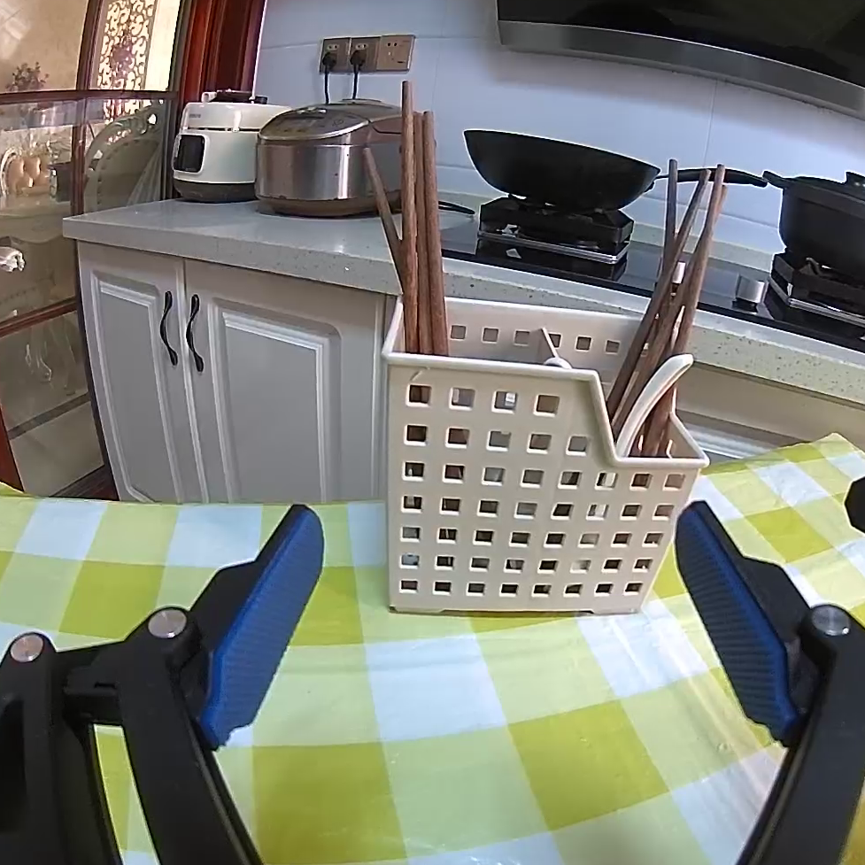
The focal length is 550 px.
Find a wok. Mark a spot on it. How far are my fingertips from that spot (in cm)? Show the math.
Where the fingertips would meet: pixel (499, 514), depth ≈ 13.1 cm
Wok: pixel (578, 178), depth ≈ 71.0 cm
Ahead = object depth - fingertip depth = 71.0 - 13.1 = 57.9 cm
Right of the fingertips ≈ 10.8 cm
Down from the fingertips ≈ -30.0 cm
Straight-line distance = sqrt(ahead^2 + right^2 + down^2) = sqrt(57.9^2 + 10.8^2 + (-30.0)^2) = 66.1 cm
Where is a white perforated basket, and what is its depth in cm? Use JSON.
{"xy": [513, 501], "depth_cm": 23.7}
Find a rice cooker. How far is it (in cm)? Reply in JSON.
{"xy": [214, 154], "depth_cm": 96.1}
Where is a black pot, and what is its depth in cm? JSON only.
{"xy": [838, 226], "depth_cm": 63.1}
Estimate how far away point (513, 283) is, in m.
0.57
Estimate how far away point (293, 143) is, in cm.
81.7
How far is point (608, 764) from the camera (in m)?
0.19
